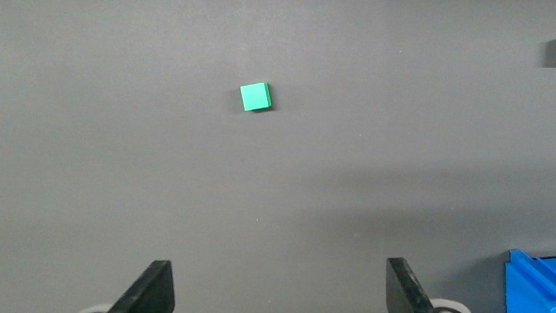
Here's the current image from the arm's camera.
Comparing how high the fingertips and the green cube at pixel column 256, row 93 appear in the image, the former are lower.
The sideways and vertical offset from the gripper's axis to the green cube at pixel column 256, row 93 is 0.059 m to the left and 0.104 m up.
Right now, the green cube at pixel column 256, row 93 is 0.393 m from the gripper tips.
